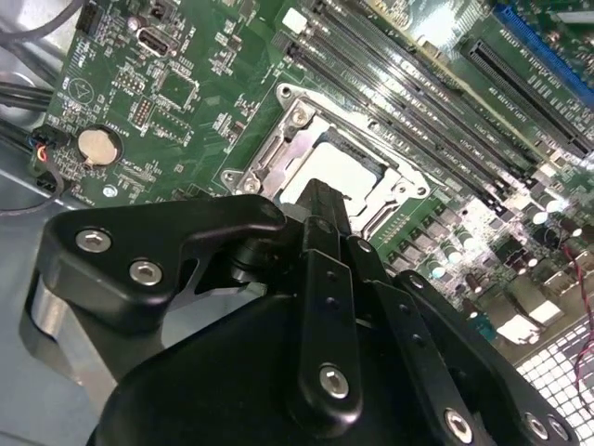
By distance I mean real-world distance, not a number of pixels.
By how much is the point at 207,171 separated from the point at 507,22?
16.6 cm

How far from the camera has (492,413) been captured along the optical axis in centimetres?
8.4

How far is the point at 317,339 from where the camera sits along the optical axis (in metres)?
0.070

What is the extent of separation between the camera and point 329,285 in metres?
0.089

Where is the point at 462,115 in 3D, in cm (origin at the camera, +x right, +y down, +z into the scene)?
(8.7, -5.5, 19.1)

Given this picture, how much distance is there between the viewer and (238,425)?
0.056m

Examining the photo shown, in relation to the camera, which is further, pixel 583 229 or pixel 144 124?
pixel 583 229

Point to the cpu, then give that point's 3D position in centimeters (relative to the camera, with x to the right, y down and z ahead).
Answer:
(342, 172), at (2.5, -2.7, 20.0)

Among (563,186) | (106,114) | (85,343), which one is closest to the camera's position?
(85,343)

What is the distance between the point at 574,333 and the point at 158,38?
0.277 m

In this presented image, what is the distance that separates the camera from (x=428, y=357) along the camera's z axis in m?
0.079

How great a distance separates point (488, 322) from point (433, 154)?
0.449 feet

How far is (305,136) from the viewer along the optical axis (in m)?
0.191

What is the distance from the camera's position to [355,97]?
0.187m

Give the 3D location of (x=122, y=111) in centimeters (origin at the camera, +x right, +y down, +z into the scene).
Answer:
(-9.1, -5.8, 19.2)

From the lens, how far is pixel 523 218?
0.735ft

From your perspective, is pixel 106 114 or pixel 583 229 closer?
pixel 106 114
